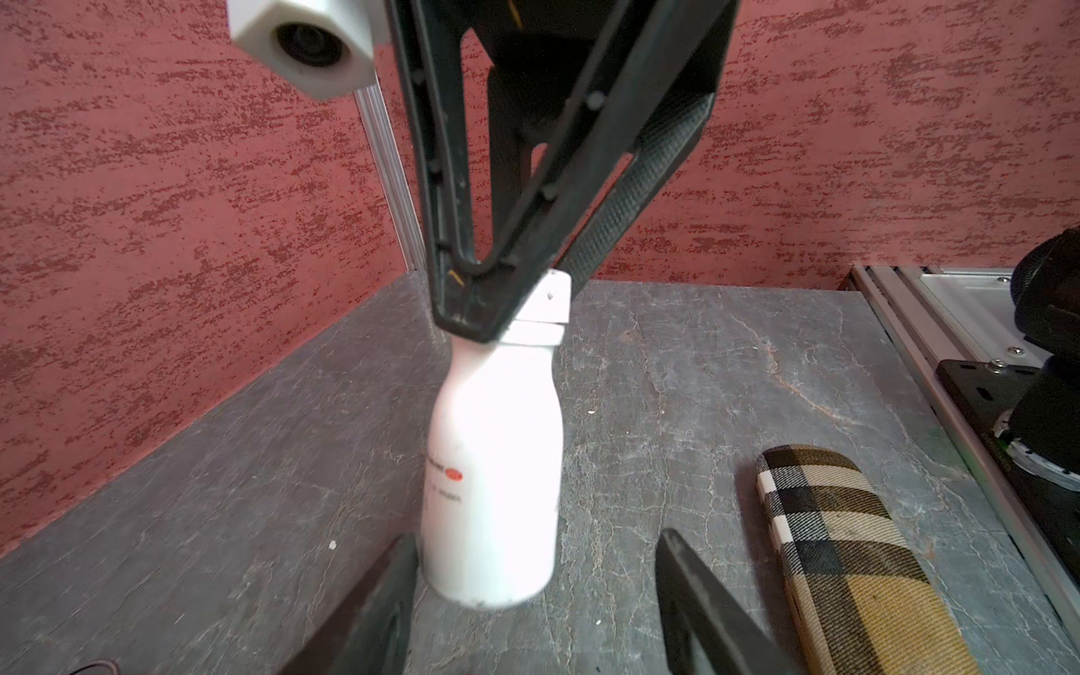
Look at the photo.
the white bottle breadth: 3.1cm.
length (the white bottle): 5.7cm.
